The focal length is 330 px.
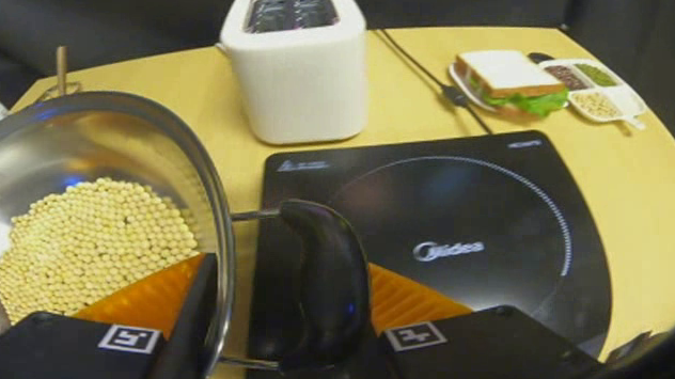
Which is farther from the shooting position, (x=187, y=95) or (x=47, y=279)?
(x=187, y=95)

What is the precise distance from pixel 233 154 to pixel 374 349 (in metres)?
0.337

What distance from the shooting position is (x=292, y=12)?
0.254 metres

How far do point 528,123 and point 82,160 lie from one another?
18.48 inches

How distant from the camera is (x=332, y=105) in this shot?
0.304 m

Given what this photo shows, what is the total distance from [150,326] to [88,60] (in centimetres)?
83.7

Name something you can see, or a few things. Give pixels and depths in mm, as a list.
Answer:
- cooktop (438, 220): 227 mm

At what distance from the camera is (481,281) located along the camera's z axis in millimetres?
194

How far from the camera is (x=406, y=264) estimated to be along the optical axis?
20.7cm

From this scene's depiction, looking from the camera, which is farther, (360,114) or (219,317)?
(360,114)

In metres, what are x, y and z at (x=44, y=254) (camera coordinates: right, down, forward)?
(-0.208, 0.067, 0.157)

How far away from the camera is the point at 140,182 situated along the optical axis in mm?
194

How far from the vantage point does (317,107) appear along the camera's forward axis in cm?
30.5

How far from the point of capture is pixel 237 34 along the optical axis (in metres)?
0.233

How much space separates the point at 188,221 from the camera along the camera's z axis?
0.601 ft

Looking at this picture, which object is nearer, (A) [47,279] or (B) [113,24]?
(A) [47,279]

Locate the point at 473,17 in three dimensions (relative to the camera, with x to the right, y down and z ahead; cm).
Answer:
(35.9, -43.5, 60.8)

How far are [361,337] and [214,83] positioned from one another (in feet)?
1.620
